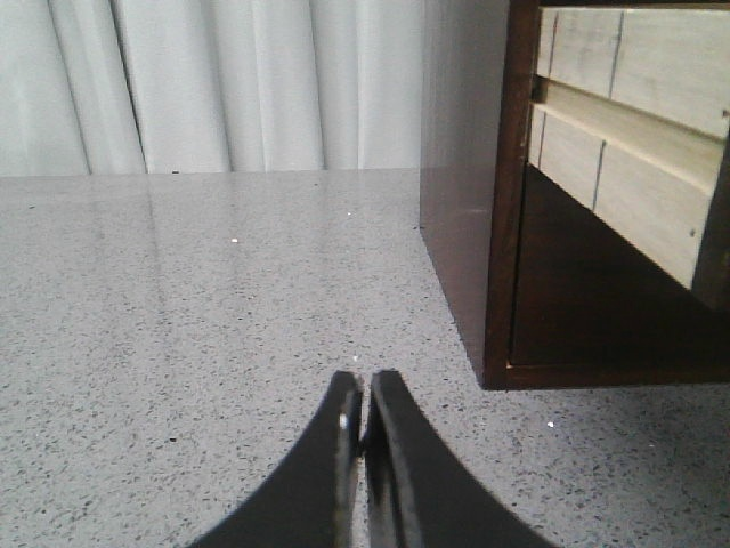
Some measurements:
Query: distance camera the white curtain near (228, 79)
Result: Approx. 27.4 in.
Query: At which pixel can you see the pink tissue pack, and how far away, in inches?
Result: I can't answer that: there isn't a pink tissue pack in the photo.
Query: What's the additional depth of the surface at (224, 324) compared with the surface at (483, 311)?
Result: Approx. 3.1 in.
